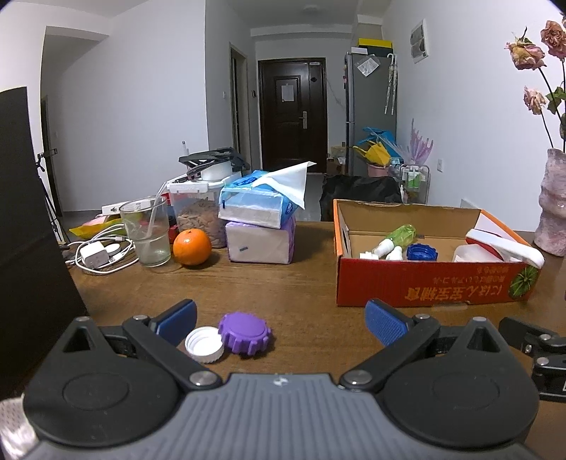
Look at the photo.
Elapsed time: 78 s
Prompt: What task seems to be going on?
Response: Sorting small items on a table

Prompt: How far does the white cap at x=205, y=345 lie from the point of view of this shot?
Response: Relative to the camera, the white cap at x=205, y=345 sits at a depth of 24 cm.

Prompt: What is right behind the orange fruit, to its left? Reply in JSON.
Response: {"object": "clear pitcher"}

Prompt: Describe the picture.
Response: A gripper with two dark rounded fingers is over a wooden table holding a purple cap, a white cap, a cardboard box of items, tissue packs and an orange fruit, with a dark door in the background.

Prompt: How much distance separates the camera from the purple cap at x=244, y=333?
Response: Along the camera's viewing axis, the purple cap at x=244, y=333 is 24 cm out.

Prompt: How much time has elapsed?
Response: 78 seconds

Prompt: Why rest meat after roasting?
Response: Resting lets the juices settle back into the meat so it stays moist when cut.

